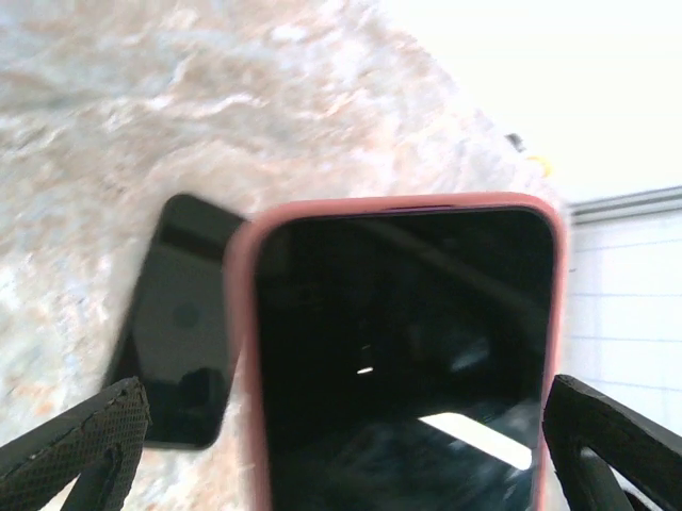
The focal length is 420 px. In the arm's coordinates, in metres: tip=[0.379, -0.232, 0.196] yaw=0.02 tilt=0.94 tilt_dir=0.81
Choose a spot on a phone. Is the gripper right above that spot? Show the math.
Phone: at (172, 346)
Spot straight below the gripper: (115, 351)
Gap right in the picture ≈ 0.029 m
Gap up in the picture ≈ 0.001 m
Picture right, in the arm's axes = (cos(yaw), sin(yaw)) = (cos(0.02), sin(0.02)) = (1.000, 0.020)
Picture up, in the arm's axes = (-sin(yaw), cos(yaw)) = (-0.020, 1.000)
Move = gap right × picture right + gap up × picture up = 0.029 × (1.000, 0.020) + 0.001 × (-0.020, 1.000) = (0.029, 0.002) m
Target = tip + move = (0.379, -0.232) + (0.029, 0.002) = (0.408, -0.230) m
Length of the move = √(0.029² + 0.002²) = 0.029 m
Lined up (within 0.02 m)? 0.029 ≥ 0.02, so no
